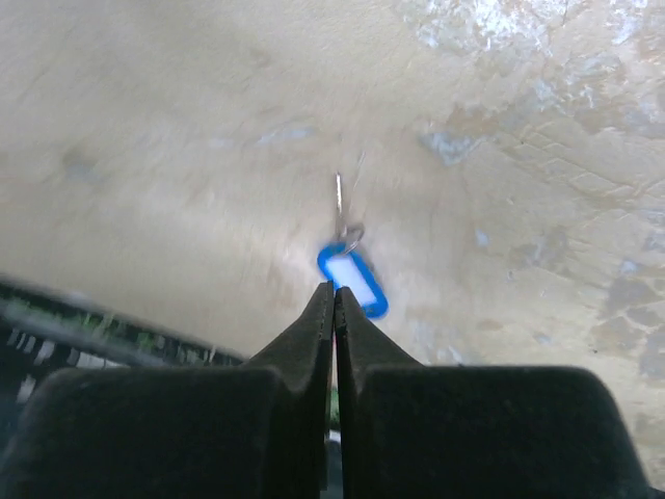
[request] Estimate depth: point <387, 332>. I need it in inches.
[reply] 8 in.
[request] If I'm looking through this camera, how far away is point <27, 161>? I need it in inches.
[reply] I'd say 7 in.
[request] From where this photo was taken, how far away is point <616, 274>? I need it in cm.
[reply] Approximately 20 cm.
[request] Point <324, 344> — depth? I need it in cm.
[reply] I'd estimate 9 cm.
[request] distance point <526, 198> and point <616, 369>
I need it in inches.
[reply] The distance is about 5 in.
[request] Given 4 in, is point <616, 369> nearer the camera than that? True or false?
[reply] false
